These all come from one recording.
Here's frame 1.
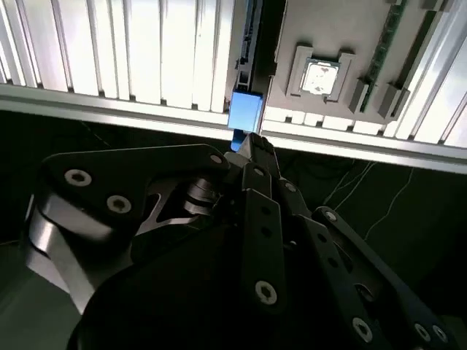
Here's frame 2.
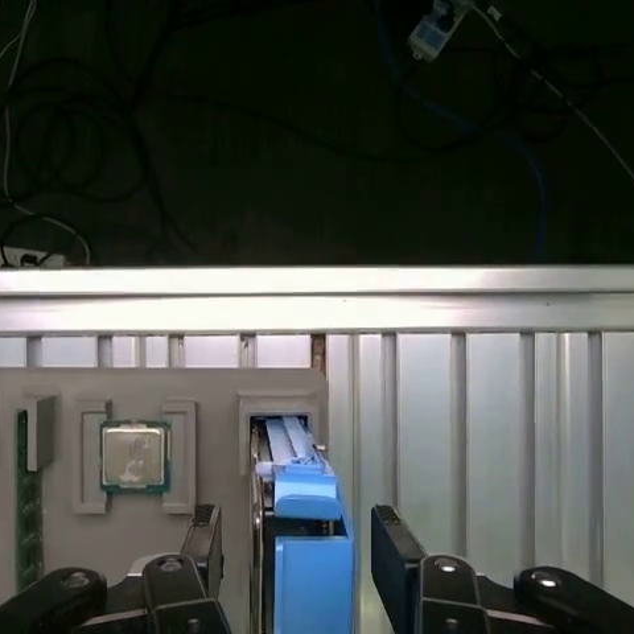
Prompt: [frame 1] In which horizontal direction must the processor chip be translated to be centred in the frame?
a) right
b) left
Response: b)

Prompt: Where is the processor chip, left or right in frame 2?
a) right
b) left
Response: b)

